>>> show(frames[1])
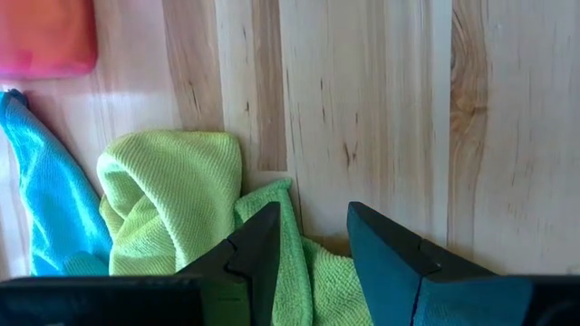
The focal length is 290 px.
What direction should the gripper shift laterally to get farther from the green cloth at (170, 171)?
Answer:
right
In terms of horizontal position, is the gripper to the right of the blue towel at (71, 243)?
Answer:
yes
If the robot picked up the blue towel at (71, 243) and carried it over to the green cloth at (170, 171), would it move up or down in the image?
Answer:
up
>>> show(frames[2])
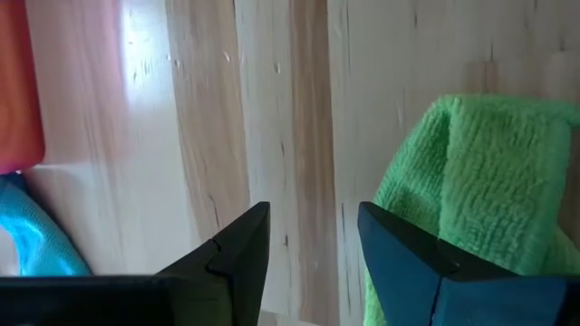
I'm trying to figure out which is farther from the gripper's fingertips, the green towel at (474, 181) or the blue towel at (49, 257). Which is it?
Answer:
blue towel
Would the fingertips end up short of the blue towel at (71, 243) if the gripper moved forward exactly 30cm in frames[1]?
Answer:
no
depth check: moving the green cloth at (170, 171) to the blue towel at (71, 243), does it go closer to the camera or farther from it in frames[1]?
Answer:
farther
